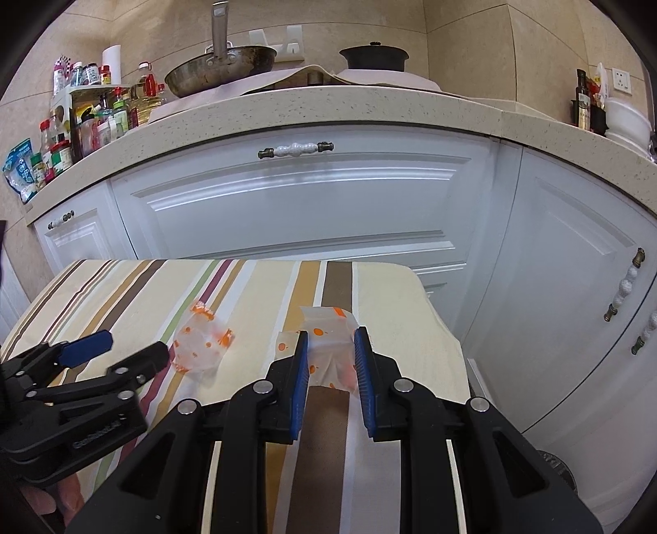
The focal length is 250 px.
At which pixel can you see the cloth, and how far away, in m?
[254, 295], 0.259 m

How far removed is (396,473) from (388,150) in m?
0.438

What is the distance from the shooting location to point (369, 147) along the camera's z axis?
0.382 meters

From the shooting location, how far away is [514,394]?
1.391 feet

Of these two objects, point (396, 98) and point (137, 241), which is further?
point (137, 241)

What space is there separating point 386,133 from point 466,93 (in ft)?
1.664

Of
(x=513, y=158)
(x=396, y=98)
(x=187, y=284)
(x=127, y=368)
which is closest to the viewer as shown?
(x=127, y=368)

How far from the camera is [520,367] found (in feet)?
1.368

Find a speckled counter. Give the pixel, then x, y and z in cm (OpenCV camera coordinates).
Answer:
[369,107], at (5.9, -26.4, 32.6)

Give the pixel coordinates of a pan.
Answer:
(221, 70)

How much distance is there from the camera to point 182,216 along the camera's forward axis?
408 mm

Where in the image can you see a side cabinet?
[575, 308]

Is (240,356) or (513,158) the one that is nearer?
(240,356)

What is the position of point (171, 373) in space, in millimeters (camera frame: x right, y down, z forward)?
(-141, 85, 177)

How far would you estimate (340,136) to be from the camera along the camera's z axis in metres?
0.364

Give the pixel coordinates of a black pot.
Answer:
(373, 55)

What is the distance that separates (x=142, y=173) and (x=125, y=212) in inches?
3.97

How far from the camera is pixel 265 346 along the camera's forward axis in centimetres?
20.4

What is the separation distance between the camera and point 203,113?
0.294 meters

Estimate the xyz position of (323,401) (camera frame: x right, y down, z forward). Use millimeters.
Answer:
(-6, 88, 161)

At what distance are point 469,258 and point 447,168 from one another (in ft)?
0.821

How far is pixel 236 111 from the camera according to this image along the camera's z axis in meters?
0.303
